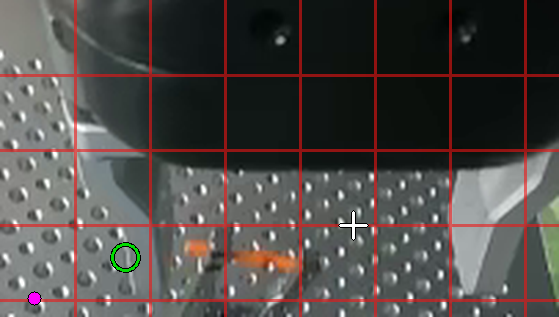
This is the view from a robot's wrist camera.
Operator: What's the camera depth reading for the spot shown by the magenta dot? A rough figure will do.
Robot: I'd say 376 millimeters.
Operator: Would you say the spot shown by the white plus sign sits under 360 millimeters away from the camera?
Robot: nope
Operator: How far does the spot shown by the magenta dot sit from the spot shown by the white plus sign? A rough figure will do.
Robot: Best guess: 181 millimeters.
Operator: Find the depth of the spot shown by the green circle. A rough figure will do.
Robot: It's roughly 405 millimeters from the lens.
